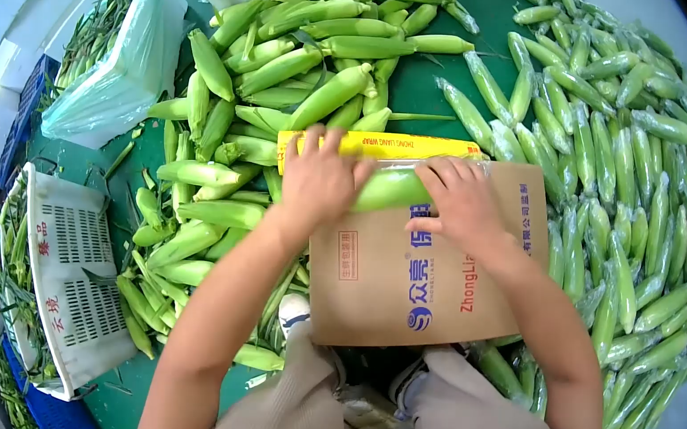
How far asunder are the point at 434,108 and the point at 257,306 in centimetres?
62.7

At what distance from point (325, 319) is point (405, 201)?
21.5cm

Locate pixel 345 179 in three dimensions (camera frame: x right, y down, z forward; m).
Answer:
(0.002, -0.043, 0.342)

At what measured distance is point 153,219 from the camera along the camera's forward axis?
0.548 meters

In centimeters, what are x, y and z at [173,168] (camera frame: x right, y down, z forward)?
(-38.0, -10.9, 52.4)

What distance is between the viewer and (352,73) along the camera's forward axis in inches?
20.71

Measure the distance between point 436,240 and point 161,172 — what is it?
1.991 ft

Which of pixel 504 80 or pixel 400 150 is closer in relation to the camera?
pixel 400 150

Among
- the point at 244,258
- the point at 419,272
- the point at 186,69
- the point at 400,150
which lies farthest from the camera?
the point at 186,69

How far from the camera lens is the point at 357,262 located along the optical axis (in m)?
0.418

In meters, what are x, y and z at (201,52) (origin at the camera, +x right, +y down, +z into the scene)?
(-0.326, -0.393, 0.502)

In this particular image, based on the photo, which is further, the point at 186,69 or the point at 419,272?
the point at 186,69

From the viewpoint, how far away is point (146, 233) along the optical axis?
0.605 m

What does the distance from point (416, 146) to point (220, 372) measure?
0.490m

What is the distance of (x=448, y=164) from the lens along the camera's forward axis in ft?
1.121

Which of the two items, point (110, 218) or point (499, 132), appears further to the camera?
point (110, 218)

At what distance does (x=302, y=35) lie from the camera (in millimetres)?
484

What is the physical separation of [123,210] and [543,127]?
1273 mm

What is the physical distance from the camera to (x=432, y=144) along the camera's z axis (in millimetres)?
516

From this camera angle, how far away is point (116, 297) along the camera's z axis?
0.613 meters

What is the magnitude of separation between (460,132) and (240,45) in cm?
61.5

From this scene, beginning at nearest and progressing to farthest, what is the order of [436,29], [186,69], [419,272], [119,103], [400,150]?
[419,272], [400,150], [119,103], [436,29], [186,69]

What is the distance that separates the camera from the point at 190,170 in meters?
0.509
